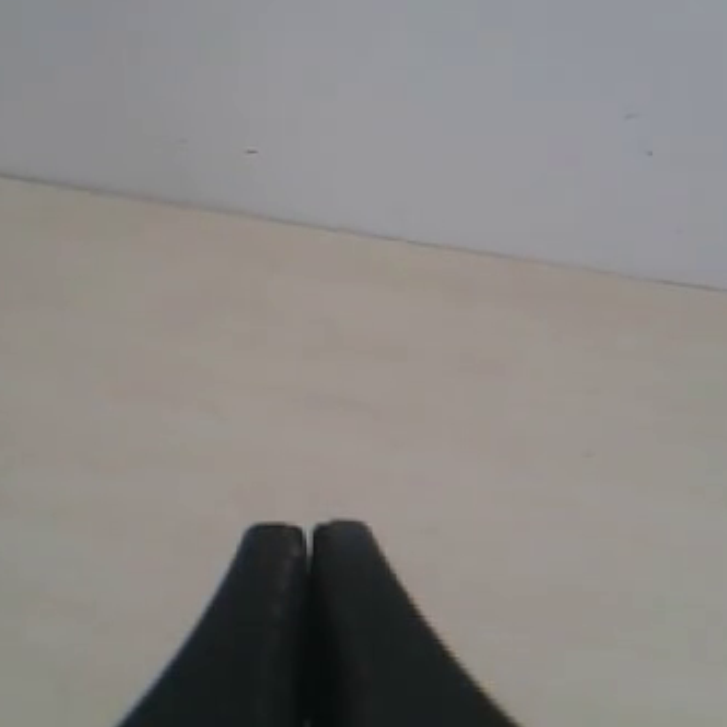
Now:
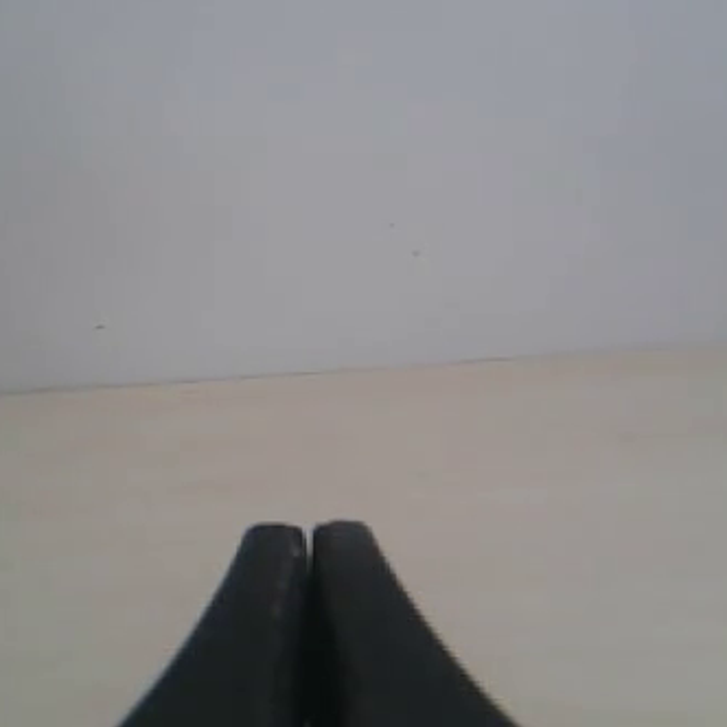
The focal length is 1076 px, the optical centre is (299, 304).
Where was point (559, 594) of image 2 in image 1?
[716, 688]
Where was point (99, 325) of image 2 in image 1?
[252, 155]
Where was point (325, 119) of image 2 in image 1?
out of view
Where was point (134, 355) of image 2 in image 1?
[285, 195]
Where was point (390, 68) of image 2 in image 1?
out of view
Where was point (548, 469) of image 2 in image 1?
out of view
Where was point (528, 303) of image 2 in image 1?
out of view
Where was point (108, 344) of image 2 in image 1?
[258, 177]
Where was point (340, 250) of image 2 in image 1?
[552, 136]
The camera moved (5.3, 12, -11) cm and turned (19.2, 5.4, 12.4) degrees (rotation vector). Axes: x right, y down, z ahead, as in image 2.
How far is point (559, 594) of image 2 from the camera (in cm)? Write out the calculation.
Same point in image 1: (716, 688)
Lens distortion: small
Corrected for the turn = (716, 688) rotated by (-19.2, -5.4, -12.4) degrees = (792, 1027)
Disparity in y = 1027 − 594 = 433 px
Pixels from centre = 1027 − 304 = 723 px
Depth = (focal length × move down − pixels from centre × move ahead) ÷ disparity = (1076 × 12 − 723 × (-11)) ÷ 433 = (12912 − (-7953)) ÷ 433 = 20865 ÷ 433 = 48.2 cm
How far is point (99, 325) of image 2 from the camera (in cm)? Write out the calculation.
Same point in image 1: (252, 155)
Lens distortion: small
Corrected for the turn = (252, 155) rotated by (-19.2, -5.4, -12.4) degrees = (156, 542)
Disparity in y = 542 − 325 = 217 px
Pixels from centre = 542 − 304 = 238 px
Depth = (focal length × move down − pixels from centre × move ahead) ÷ disparity = (1076 × 12 − 238 × (-11)) ÷ 217 = (12912 − (-2618)) ÷ 217 = 15530 ÷ 217 = 71.6 cm
